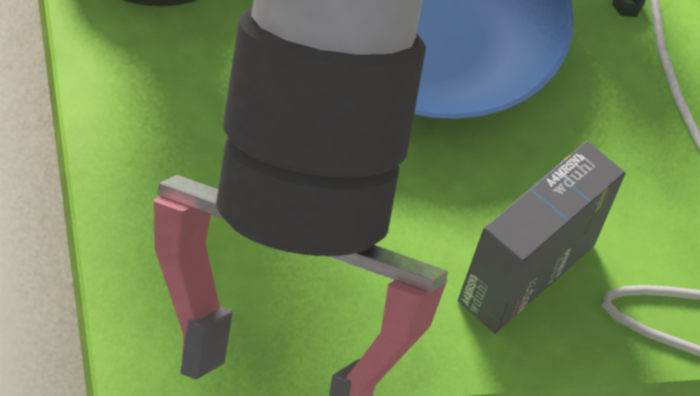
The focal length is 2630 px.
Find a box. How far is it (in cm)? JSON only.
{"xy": [540, 236], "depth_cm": 131.9}
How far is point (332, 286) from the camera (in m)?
1.368
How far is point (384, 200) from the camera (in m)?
1.046
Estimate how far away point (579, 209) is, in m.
1.332
